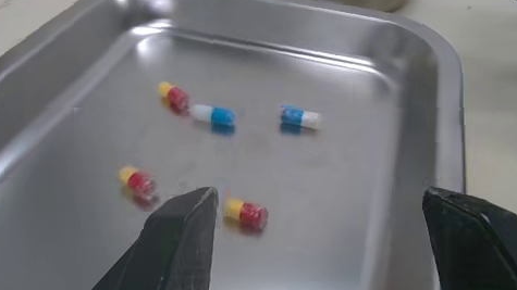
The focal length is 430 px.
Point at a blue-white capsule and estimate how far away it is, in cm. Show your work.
Location: (204, 113)
Edges: (190, 110), (235, 119)
Span in the image = sqrt((235 - 190)^2 + (119 - 110)^2) = 46 px
Real span ≈ 2.4 cm
Distance = focal length * real span / span in the image = 430 * 2.4 / 46 = 22.4 cm
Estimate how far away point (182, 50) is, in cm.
25.6
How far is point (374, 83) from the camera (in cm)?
24.1
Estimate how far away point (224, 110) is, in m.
0.210
